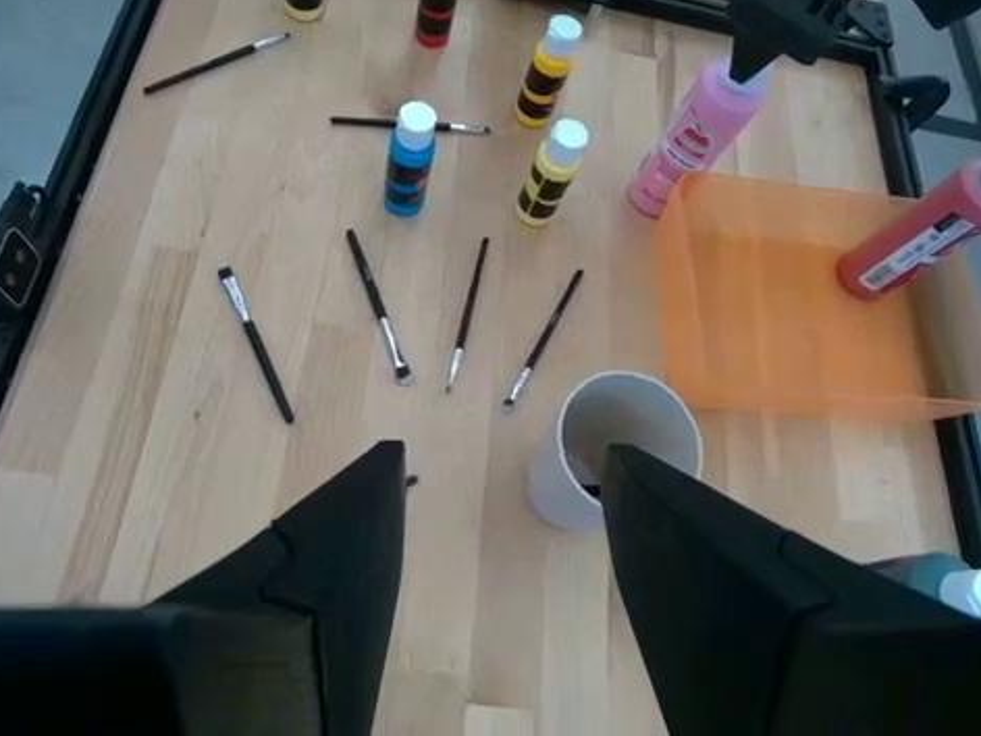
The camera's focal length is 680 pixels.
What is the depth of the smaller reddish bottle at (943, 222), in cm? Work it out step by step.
Actual span ≈ 4.6 cm
Edges: (925, 195), (959, 246)
Span in pixels = √((959 - 925)² + (246 - 195)²) = 61 px
Depth = focal length × actual span / span in pixels = 680 × 4.6 / 61 = 51.3 cm
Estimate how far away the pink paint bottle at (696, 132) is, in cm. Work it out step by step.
Actual span ≈ 4.7 cm
Edges: (675, 114), (721, 153)
Span in pixels = √((721 - 675)² + (153 - 114)²) = 60 px
Depth = focal length × actual span / span in pixels = 680 × 4.7 / 60 = 53.3 cm
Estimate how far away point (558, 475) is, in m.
0.387
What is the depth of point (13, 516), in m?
0.425
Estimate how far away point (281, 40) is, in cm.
60.9
